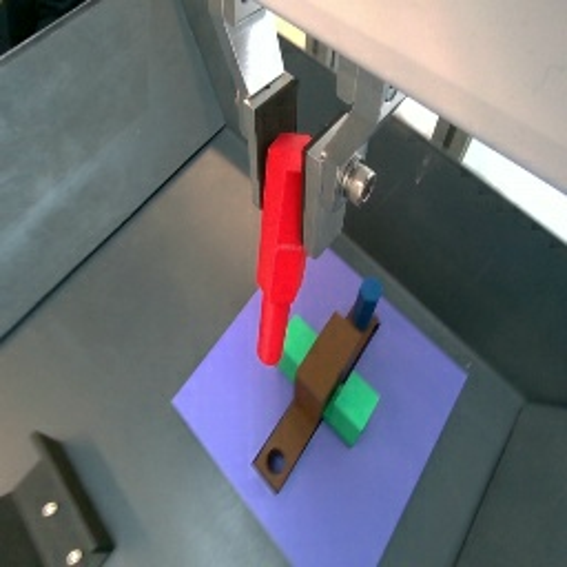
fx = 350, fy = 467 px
point (397, 364) depth: 38 cm
3D distance between point (397, 364) and point (273, 227): 29 cm
d(point (229, 147), point (419, 215)): 32 cm
camera range to point (273, 227): 14 cm
point (419, 215) range from camera: 42 cm
range to point (355, 550): 32 cm
line length point (355, 550) to point (390, 71): 33 cm
point (229, 147) distance to camera: 58 cm
